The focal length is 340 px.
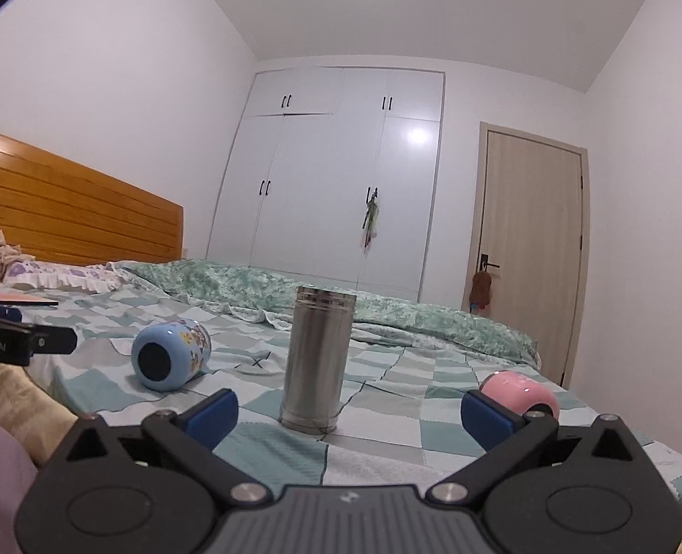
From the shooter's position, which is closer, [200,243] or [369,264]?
[369,264]

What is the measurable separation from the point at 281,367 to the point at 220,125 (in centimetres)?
265.7

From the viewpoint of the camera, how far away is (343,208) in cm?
252.6

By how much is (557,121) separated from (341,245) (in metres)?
2.117

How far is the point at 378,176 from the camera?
249.6cm

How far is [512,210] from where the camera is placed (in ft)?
7.405

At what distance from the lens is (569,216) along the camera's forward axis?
215.5 centimetres

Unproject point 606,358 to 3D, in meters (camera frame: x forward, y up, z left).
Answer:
(1.646, -0.473, -1.688)

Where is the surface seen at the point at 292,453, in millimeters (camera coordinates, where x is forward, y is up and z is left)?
(240, -137, 39)

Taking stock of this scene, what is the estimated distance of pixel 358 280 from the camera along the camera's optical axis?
2445 mm

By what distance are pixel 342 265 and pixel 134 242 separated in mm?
1447

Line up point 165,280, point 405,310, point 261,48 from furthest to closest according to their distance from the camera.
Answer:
point 261,48, point 165,280, point 405,310

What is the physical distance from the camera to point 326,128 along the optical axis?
2.633 metres

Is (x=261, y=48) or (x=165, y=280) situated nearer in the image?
(x=165, y=280)

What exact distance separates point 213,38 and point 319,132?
1.254 metres

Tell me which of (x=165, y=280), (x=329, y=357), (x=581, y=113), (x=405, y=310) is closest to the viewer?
(x=329, y=357)

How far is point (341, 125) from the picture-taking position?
260.8cm

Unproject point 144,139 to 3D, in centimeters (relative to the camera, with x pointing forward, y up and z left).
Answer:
(182.9, 92.6, 127.3)

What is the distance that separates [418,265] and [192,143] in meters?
1.939

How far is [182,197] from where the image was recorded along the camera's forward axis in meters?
2.349

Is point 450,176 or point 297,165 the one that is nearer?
point 450,176

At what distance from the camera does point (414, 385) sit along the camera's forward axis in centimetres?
57.4

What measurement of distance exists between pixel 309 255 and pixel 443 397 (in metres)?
2.102
